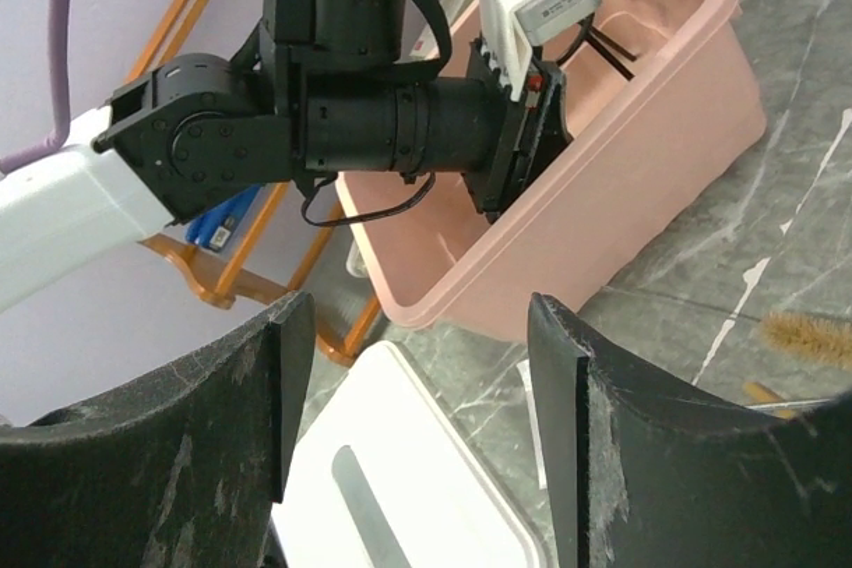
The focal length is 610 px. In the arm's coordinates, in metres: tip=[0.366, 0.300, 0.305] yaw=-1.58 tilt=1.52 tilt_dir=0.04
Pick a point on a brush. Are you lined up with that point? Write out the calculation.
Brush: pixel (830, 342)
Where the gripper would land, going straight down: (788, 504)
Offset right in the picture ≈ 0.048 m
Offset up in the picture ≈ 0.080 m
Picture right, in the arm's axes = (cos(yaw), sin(yaw)) = (cos(-1.58), sin(-1.58)) = (-0.009, -1.000)
Picture up, in the arm's axes = (-sin(yaw), cos(yaw)) = (1.000, -0.009)
Move = offset right × picture right + offset up × picture up = 0.048 × (-0.009, -1.000) + 0.080 × (1.000, -0.009) = (0.080, -0.049) m
New position = tip + move = (0.366, 0.300) + (0.080, -0.049) = (0.446, 0.251) m
Length of the move = √(0.080² + (-0.049)²) = 0.094 m
Lined up (within 0.02 m)? 0.094 ≥ 0.02, so no
